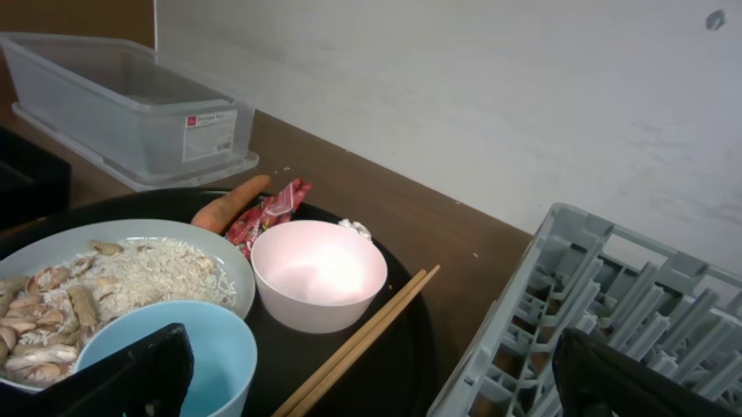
Find the distance between the bowl at 318,265 and the camera. Use inches. A rough figure will do. Answer: about 15 inches
2.4 inches wide hole, the bowl at 318,265 pass or not Answer: no
